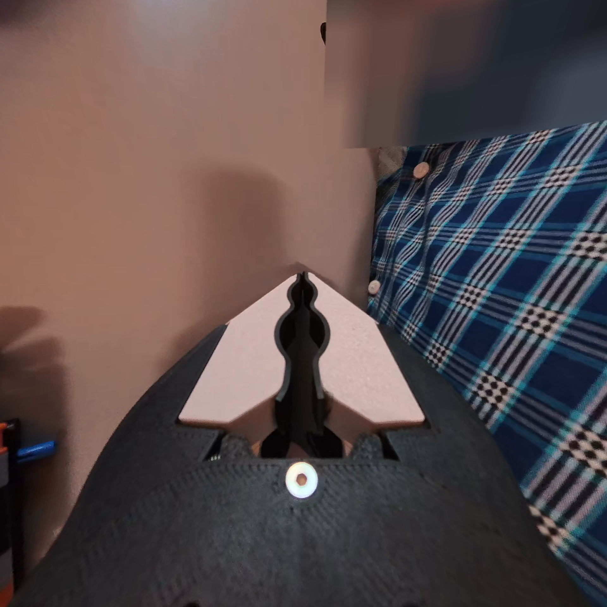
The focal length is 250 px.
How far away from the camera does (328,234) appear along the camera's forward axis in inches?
6.95

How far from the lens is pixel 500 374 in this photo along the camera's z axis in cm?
9.1

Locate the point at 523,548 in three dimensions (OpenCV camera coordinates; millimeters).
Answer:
(38, 42, 44)

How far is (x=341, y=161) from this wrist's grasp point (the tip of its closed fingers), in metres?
0.11

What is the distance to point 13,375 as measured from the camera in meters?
0.08

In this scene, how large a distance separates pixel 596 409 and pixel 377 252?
145 millimetres

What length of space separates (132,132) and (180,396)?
11.8 centimetres

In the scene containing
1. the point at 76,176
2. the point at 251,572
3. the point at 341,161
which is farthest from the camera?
the point at 341,161

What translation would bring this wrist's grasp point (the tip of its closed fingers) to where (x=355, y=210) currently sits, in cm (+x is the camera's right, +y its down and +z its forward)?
(4.0, -5.7, 4.6)

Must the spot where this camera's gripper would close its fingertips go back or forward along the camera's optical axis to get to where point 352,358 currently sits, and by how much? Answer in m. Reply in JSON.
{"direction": "back", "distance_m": 0.070}

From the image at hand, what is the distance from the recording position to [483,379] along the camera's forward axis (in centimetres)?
9.5

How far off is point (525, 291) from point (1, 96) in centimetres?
19.9

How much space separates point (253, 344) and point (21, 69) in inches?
5.23

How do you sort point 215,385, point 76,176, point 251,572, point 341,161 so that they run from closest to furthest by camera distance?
point 251,572 → point 215,385 → point 76,176 → point 341,161

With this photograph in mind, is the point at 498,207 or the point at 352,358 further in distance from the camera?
the point at 498,207

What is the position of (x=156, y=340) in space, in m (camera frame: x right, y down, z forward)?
(-0.061, 0.015, 0.106)

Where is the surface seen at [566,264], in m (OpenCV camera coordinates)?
(0.088, -0.013, 0.085)

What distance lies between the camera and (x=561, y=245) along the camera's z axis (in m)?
0.09

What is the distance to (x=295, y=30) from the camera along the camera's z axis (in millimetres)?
189

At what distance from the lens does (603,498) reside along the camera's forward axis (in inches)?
2.57

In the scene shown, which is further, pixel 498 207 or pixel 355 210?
pixel 355 210

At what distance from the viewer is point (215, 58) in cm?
14.5

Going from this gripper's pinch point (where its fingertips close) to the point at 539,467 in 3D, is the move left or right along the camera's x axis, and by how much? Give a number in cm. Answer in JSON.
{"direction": "right", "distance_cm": 7.1}

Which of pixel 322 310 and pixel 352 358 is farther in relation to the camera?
pixel 322 310

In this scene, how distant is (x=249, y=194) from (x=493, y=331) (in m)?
0.13

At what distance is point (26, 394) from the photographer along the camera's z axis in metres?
0.08

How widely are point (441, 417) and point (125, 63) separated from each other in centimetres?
18.7
